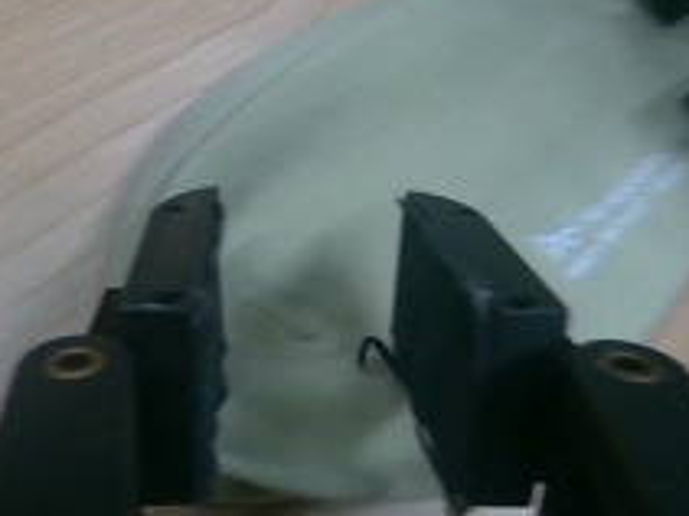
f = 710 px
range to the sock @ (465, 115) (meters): 0.132
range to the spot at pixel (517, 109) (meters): 0.138
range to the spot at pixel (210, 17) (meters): 0.142
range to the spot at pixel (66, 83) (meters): 0.126
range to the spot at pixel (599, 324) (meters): 0.117
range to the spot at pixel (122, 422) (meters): 0.060
